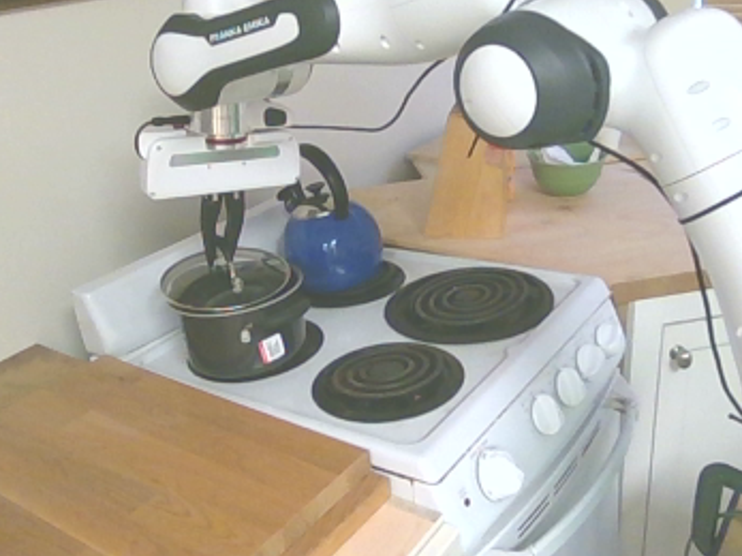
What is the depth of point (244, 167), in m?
1.062
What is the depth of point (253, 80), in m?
0.897
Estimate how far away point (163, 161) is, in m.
1.010
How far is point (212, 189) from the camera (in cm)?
105.2
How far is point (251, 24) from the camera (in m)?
0.796
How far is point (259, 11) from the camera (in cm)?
78.8
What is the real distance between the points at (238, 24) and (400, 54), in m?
0.160
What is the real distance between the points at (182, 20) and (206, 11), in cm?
10.7
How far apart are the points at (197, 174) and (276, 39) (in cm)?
29.6
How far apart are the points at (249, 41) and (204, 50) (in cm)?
6.0
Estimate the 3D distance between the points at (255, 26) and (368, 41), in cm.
11.2
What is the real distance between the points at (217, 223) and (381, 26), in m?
0.417
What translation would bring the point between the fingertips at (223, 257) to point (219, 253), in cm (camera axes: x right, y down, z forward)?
-0.2, -0.5, -1.7
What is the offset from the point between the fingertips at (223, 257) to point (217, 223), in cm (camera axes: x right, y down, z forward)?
-0.2, -4.2, -3.3
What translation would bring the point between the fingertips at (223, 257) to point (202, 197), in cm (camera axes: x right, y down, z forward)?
-1.7, -7.3, -5.4
